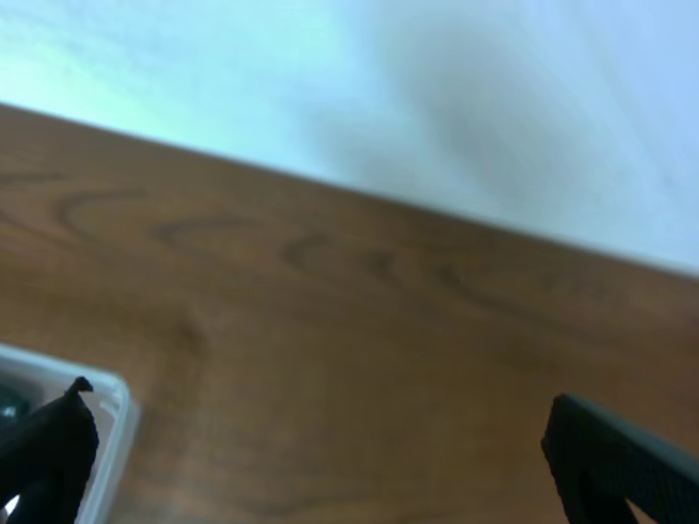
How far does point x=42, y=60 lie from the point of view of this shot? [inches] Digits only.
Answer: 17
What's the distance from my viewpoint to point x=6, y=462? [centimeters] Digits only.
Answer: 7
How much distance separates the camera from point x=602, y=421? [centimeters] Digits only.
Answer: 8
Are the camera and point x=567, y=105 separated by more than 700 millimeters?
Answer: no
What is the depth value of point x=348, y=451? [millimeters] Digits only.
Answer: 439
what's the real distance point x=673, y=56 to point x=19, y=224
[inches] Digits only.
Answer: 23
